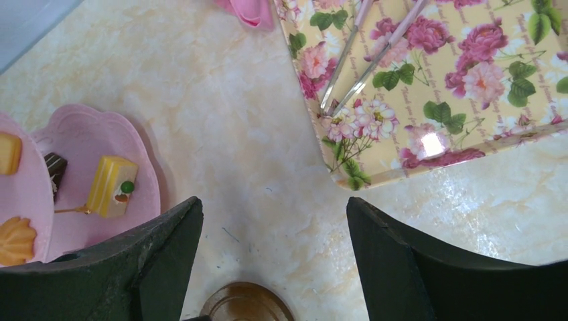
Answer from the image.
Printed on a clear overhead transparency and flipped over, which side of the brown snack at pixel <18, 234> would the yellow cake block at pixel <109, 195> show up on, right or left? left
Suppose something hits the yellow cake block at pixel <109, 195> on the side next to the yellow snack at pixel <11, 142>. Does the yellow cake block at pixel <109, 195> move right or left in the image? right
